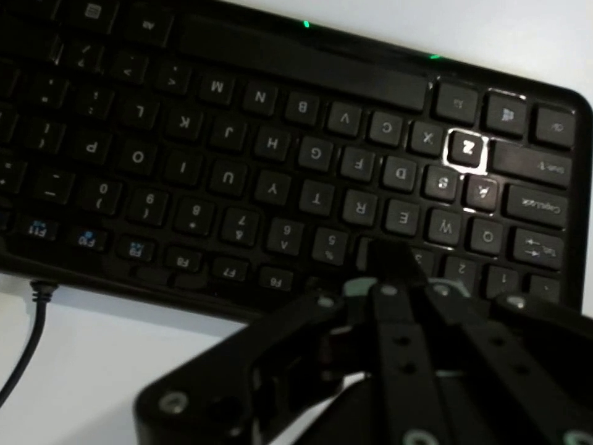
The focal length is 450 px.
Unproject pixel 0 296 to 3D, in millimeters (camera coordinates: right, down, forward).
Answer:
(-128, 32, 198)

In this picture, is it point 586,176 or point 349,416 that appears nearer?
point 349,416

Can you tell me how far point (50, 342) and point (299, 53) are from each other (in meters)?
0.17

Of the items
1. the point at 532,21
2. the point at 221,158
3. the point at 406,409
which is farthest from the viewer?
the point at 532,21

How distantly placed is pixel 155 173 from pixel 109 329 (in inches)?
2.83

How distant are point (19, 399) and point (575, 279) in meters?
0.24

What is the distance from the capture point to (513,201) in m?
0.20

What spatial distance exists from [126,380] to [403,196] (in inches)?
5.68

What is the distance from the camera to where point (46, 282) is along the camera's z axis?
18.6 cm

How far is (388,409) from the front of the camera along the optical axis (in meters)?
0.07

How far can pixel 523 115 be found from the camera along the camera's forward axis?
0.676 ft

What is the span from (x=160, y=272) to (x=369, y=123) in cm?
10.9

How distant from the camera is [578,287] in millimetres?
196

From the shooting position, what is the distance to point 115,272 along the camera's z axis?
0.598 feet

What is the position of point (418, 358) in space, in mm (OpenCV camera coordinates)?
(25, 28, 91)

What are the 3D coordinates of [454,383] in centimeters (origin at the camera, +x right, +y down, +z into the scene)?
(3.3, 3.3, 9.3)

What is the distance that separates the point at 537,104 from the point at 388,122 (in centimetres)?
7.4

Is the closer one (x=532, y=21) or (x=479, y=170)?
(x=479, y=170)

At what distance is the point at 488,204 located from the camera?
19.7 centimetres

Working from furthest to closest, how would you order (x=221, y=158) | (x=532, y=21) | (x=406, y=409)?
(x=532, y=21) → (x=221, y=158) → (x=406, y=409)

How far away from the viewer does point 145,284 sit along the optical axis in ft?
0.60

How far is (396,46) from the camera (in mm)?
210
